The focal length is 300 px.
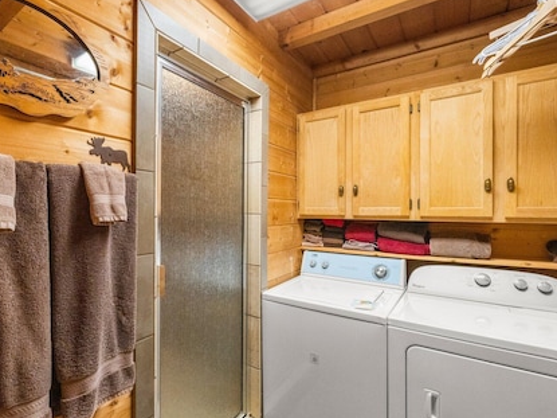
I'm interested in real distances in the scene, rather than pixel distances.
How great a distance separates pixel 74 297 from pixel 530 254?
236 centimetres

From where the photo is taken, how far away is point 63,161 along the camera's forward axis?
86cm

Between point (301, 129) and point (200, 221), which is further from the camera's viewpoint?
point (301, 129)

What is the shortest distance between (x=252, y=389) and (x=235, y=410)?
0.16m

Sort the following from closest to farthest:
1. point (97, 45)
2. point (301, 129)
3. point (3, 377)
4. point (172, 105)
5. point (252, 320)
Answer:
1. point (3, 377)
2. point (97, 45)
3. point (172, 105)
4. point (252, 320)
5. point (301, 129)

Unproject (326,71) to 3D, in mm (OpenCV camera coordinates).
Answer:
(366, -1125, 2566)

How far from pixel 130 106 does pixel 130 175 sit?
0.30 m

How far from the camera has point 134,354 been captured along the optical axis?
1068 mm

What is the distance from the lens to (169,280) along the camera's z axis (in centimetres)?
135

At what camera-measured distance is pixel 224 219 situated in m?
1.73

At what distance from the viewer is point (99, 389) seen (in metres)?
0.85

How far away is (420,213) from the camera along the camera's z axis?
192cm

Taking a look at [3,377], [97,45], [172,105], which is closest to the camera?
[3,377]

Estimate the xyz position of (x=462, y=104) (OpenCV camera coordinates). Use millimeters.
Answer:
(1010, -585, 1832)

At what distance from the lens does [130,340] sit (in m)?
0.93

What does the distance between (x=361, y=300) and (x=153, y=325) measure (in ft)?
3.70

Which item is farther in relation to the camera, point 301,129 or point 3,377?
point 301,129

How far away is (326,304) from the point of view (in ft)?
5.46

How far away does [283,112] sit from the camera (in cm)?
217

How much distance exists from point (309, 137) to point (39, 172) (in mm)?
1810

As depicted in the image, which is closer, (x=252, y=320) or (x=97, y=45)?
(x=97, y=45)

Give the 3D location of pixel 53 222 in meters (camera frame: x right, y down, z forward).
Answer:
(-0.62, 0.04, 0.75)

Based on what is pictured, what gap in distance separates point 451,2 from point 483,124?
78cm
